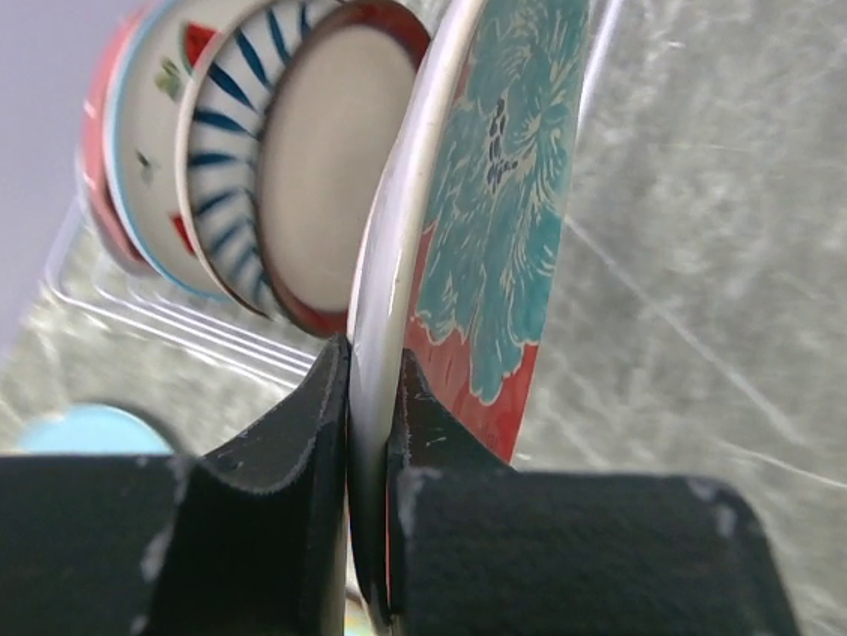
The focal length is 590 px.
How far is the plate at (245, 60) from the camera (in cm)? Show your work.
Actual span ≈ 15.6 cm
Edges: (214, 280), (271, 3)
Apparent span = √((271 - 214)² + (280 - 3)²) = 283 px
Distance from the camera = focal length · actual span / apparent span = 590 · 15.6 / 283 = 32.5 cm
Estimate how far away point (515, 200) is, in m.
0.211
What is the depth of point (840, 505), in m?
0.362
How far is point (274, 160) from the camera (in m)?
0.286
